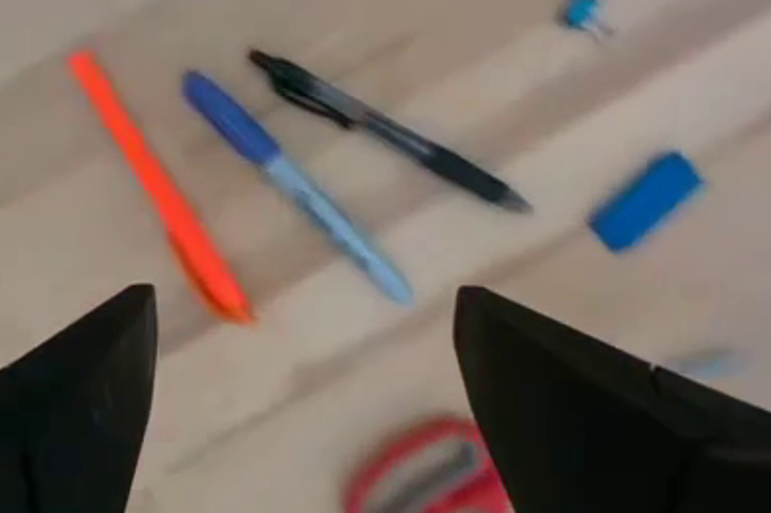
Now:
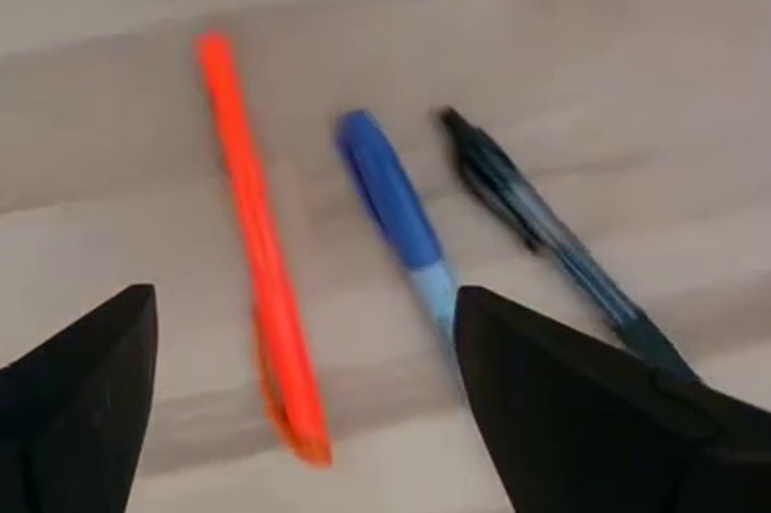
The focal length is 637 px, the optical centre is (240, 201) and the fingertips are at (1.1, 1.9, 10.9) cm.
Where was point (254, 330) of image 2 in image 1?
[174, 248]
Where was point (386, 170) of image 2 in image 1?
[224, 106]
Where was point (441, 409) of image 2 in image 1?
[325, 264]
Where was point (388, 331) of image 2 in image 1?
[267, 219]
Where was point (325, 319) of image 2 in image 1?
[219, 222]
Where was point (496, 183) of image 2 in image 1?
[306, 91]
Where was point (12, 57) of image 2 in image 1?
out of view
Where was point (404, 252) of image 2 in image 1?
[255, 158]
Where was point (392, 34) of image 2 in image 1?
[200, 13]
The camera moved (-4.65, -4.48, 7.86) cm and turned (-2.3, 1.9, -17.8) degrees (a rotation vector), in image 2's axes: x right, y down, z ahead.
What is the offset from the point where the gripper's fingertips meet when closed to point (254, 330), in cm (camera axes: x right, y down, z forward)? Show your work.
Same point in image 1: (174, 248)
Lens distortion: small
Corrected for the turn = (174, 248) rotated by (2.3, -1.9, 17.8) degrees = (146, 197)
Disparity in y = 197 − 330 = -133 px
Pixels from centre = 197 − 201 = -4 px
Depth = (focal length × move down − pixels from centre × move ahead) / disparity = (637 × (-4.48) − (-4) × 7.86) / (-133) = (-2853.76 − (-31.44)) / (-133) = -2822.32 / (-133) = 21.2 cm
Right of the camera = (x − centre x) × depth / focal length = (254 − 240) × 21.2 / 637 = 0.5 cm
Down from the camera = (y − centre y) × depth / focal length = (330 − 201) × 21.2 / 637 = 4.3 cm
From the fingertips = (right, down, depth) − fingertips = (0.5, 4.3, 21.2) − (1.1, 1.9, 10.9) = (-0.6, 2.4, 10.3) cm
If I closed now, would that point be between the fingertips? no
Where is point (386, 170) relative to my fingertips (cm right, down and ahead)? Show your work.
Same point in image 1: (224, 106)
Lens distortion: small
Corrected for the turn = (224, 106) rotated by (2.3, -1.9, 17.8) degrees = (237, 76)
Disparity in x = 237 − 386 = -149 px
Pixels from centre = 237 − 240 = -3 px
Depth = (focal length × move right − pixels from centre × move ahead) / disparity = (637 × (-4.65) − (-3) × 7.86) / (-149) = (-2962.05 − (-23.58)) / (-149) = -2938.47 / (-149) = 19.7 cm
Right of the camera = (x − centre x) × depth / focal length = (386 − 240) × 19.7 / 637 = 4.5 cm
Down from the camera = (y − centre y) × depth / focal length = (170 − 201) × 19.7 / 637 = -1.0 cm
From the fingertips = (right, down, depth) − fingertips = (4.5, -1.0, 19.7) − (1.1, 1.9, 10.9) = (3.4, -2.9, 8.8) cm
If I closed now, would that point be between the fingertips? no
